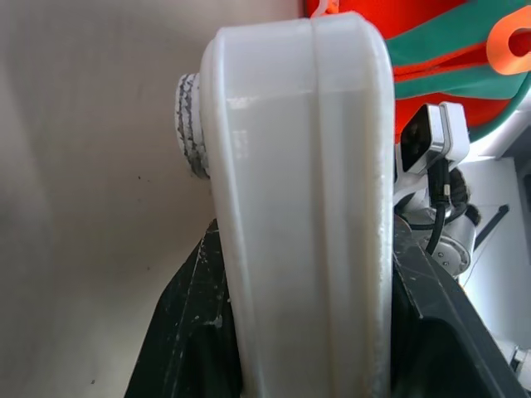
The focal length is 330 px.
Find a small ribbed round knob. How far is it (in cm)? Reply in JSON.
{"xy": [190, 126], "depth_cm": 6.5}
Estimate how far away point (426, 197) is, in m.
0.272
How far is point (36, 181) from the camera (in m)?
0.082
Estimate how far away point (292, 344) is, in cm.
6.2
